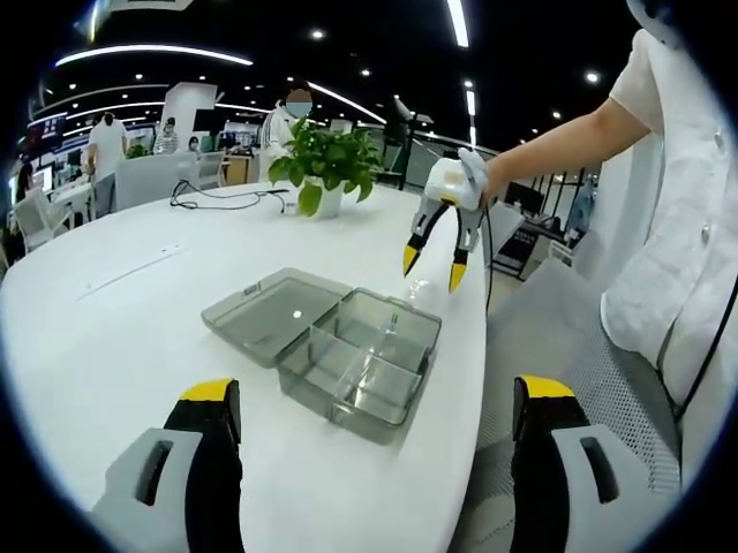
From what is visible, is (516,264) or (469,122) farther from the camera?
(469,122)

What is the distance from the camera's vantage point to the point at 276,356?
190 millimetres

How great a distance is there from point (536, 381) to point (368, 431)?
152 millimetres

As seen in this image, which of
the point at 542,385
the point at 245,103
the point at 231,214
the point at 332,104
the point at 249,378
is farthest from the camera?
the point at 332,104

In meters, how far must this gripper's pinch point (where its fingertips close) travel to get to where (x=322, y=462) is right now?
0.104

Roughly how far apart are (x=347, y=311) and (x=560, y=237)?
300.2cm

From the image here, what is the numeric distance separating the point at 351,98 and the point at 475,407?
19.080ft

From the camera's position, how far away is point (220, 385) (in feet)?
0.285

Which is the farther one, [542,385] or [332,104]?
[332,104]

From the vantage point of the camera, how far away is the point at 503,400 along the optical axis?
23.1 centimetres

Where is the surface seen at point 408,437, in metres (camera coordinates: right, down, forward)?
(0.031, 0.146, 0.182)

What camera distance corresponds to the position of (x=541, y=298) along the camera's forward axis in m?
0.294

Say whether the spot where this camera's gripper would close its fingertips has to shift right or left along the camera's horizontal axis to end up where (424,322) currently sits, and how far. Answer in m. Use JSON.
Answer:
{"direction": "right", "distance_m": 0.057}

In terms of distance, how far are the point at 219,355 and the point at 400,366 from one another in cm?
20.3

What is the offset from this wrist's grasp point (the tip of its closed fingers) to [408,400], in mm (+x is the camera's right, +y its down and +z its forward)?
(27, 51, 76)

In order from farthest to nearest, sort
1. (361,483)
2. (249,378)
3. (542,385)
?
(249,378)
(361,483)
(542,385)

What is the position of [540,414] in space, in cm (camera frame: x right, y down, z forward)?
(6.4, 5.4, 6.6)

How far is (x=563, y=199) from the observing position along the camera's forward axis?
3.311m

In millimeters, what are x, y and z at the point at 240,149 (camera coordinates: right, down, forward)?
(-2668, -2512, 3844)

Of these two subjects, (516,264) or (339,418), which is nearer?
(339,418)

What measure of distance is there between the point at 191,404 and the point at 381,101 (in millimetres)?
5735

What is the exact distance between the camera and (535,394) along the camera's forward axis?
7.9 centimetres

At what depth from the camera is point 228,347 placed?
8.91 inches

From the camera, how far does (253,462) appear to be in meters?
0.128

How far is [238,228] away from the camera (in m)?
0.536

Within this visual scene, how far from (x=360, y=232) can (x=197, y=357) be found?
0.535 metres

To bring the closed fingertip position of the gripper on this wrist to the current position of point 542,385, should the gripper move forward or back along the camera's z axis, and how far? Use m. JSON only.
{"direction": "back", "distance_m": 0.031}
